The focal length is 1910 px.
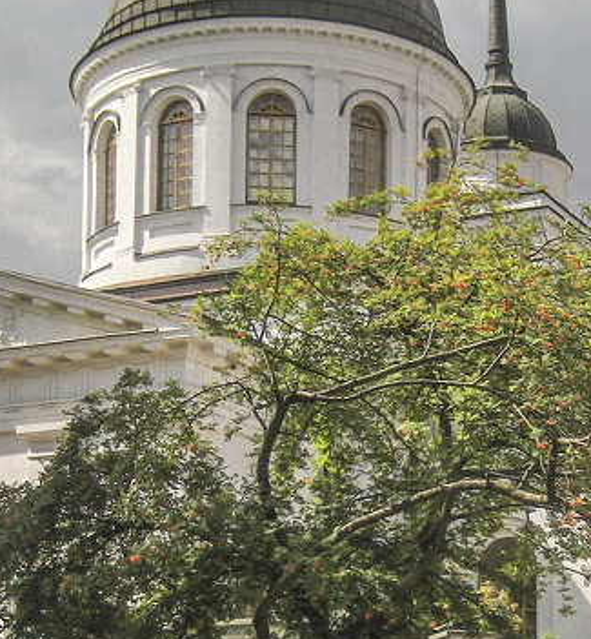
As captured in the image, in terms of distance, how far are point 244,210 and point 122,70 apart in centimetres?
445

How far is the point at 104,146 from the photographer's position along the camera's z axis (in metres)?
39.9

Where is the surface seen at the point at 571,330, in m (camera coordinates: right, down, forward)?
(2.17, 0.09, 14.97)

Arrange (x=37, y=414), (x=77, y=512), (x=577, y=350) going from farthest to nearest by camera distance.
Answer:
(x=37, y=414)
(x=77, y=512)
(x=577, y=350)

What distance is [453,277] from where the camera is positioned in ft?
52.2

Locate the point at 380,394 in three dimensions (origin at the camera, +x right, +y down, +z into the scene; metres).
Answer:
(0.76, 0.66, 16.98)

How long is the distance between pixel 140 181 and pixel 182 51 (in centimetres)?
272

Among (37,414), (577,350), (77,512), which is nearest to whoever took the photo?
(577,350)

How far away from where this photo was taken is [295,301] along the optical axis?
17.0 meters

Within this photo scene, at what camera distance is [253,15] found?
3778 cm

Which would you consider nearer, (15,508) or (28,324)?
(15,508)

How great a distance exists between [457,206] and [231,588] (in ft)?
13.0

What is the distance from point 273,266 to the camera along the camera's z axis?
16886 mm

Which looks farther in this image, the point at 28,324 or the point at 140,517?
the point at 28,324

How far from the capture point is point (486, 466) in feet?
53.7

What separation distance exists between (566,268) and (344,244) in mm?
2159

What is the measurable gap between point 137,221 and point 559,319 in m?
23.9

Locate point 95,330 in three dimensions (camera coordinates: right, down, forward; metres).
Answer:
(-3.51, 0.19, 33.52)

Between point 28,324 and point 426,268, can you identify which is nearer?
point 426,268

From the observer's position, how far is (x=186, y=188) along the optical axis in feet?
125

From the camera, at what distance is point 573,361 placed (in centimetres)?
1499

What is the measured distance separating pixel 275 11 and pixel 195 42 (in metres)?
1.74

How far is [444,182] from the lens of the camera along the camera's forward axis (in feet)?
57.2
